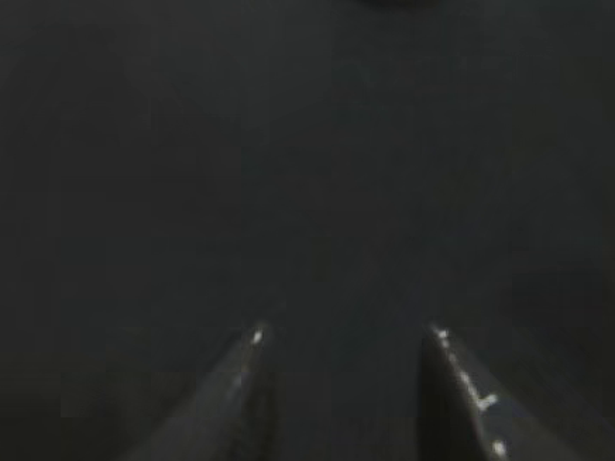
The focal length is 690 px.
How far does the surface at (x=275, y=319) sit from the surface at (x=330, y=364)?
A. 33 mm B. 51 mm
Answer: A
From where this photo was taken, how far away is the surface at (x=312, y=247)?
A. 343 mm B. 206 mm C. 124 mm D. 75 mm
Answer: A
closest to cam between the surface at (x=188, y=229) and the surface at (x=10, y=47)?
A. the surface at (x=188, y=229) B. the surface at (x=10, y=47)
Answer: A
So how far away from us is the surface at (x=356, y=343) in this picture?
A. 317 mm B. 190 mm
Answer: A
